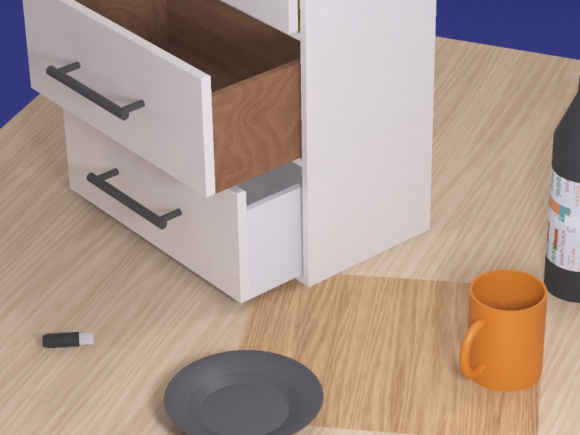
Report the depth value at the plate seen at (x=243, y=395). Answer in metres. Answer in JSON.
Answer:
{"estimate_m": 1.89}
How far is the plug seen at (x=67, y=339) from where the picture was taken (metres)? Answer in JSON.
Answer:
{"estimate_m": 1.97}
Calculate the distance from the plate seen at (x=243, y=395) to the mug seen at (x=504, y=330). Answer in metres. Answer in JSON.
Answer:
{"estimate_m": 0.27}
Now find how far point (x=406, y=27) is from the plug seen at (x=67, y=339). Answer in metres. Answer in JSON.
Answer:
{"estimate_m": 0.49}
Say the depth of the mug seen at (x=504, y=330). Answer in metres. Answer in JSON.
Answer:
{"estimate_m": 1.86}
How far apart, point to point, are point (x=367, y=346) and point (x=282, y=254) (metres)? Answer in JSON.
Answer:
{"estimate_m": 0.15}
